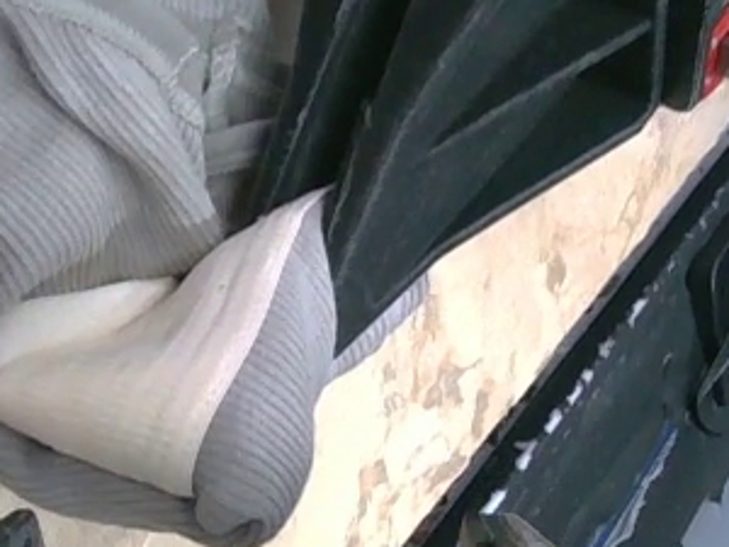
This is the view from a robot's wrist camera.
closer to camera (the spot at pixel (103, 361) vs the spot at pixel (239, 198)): The spot at pixel (103, 361).
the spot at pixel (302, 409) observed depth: 156 mm.
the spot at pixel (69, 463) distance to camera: 153 mm.
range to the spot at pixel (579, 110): 200 mm.
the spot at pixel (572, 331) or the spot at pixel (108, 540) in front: The spot at pixel (108, 540).
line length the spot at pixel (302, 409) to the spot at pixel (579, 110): 83 mm.
